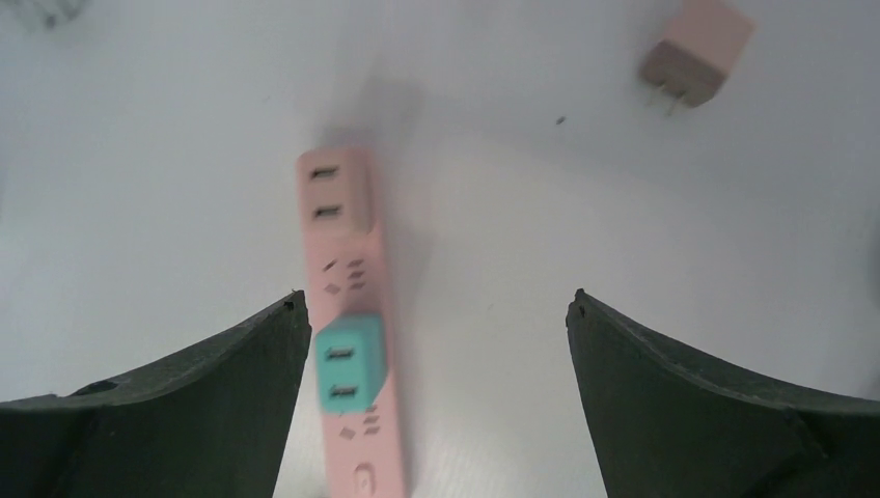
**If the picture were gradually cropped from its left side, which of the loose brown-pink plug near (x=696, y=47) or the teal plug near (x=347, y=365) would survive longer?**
The loose brown-pink plug.

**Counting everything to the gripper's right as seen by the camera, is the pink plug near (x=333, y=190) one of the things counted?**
No.

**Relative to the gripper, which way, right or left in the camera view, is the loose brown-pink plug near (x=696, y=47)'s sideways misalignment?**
Right.

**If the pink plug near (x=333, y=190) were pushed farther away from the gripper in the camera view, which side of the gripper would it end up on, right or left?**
Left.

